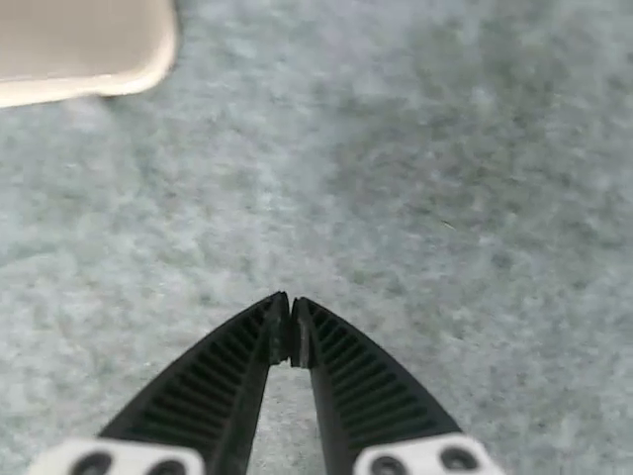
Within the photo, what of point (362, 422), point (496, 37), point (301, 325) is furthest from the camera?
point (496, 37)

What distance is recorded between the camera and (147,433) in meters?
0.079

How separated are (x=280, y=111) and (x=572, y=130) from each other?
0.102 m

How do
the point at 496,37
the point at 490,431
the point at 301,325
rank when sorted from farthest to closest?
the point at 490,431 > the point at 496,37 > the point at 301,325

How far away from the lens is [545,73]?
0.504ft

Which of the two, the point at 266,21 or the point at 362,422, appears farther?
the point at 266,21

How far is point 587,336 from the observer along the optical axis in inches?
6.85

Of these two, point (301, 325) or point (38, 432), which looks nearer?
point (301, 325)

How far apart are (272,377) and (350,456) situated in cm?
10.8

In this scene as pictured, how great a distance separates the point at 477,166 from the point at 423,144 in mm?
21

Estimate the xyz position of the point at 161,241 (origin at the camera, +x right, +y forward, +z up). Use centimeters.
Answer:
(-5.7, 17.2, -0.4)

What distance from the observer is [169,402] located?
0.086 m

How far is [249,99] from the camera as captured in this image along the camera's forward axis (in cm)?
15.9

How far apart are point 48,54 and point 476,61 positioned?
0.484 ft

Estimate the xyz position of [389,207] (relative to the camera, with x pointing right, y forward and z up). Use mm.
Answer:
(29, 165, 9)

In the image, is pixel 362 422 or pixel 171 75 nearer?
pixel 362 422

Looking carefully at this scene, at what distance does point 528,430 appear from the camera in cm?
18.4

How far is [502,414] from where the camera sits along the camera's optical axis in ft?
0.600

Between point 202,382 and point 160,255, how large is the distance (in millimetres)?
91

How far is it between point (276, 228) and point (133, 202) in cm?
5.4

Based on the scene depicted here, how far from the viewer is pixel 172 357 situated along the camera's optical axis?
0.182 metres

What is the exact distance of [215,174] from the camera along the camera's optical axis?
0.165m

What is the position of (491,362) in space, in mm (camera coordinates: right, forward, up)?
(71, 178, -52)
